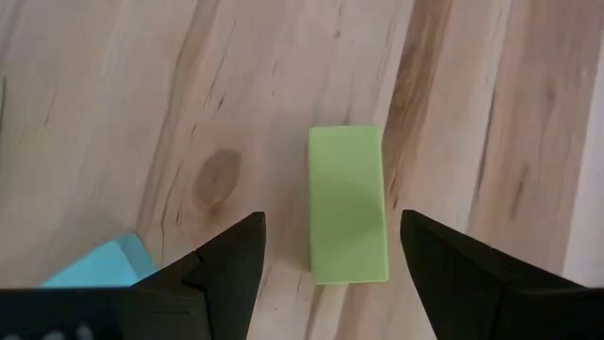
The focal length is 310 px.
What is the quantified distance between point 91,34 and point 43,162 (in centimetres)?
6.3

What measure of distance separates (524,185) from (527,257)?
1.24 inches

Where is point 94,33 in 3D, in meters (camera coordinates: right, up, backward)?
(-0.100, 0.065, -0.143)

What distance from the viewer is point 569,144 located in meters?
0.139

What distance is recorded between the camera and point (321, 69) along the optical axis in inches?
5.58

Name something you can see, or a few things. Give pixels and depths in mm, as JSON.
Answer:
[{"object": "lime green bar", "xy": [348, 204], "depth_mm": 119}, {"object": "light blue block", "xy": [99, 269], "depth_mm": 116}]

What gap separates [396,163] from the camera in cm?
13.7

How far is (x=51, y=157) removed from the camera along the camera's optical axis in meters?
0.136

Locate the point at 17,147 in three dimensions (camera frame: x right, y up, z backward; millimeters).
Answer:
(-131, 11, -136)

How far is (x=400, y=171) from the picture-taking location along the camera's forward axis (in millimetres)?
137

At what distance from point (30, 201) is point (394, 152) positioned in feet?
0.534

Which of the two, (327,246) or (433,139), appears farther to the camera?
(433,139)

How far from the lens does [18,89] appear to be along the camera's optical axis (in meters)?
0.139

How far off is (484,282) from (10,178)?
0.604 feet

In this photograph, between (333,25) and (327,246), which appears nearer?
(327,246)

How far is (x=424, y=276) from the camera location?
8.8 cm

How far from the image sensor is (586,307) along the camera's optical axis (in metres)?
0.043
